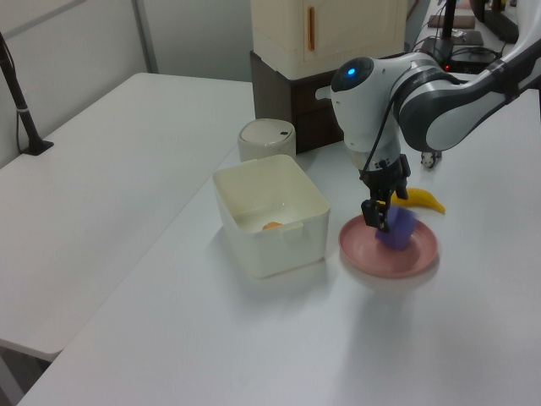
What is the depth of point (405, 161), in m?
0.97
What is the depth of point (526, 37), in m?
0.70
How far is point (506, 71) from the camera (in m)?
0.70
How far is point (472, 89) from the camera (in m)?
0.71
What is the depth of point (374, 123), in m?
0.79
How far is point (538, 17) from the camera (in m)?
0.70
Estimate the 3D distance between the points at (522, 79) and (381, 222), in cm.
35.3
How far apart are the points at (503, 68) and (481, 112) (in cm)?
6.3
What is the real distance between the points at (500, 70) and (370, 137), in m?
0.21
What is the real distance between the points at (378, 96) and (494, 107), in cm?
16.3
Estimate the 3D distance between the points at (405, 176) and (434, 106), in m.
0.31
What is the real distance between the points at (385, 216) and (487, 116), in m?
0.28
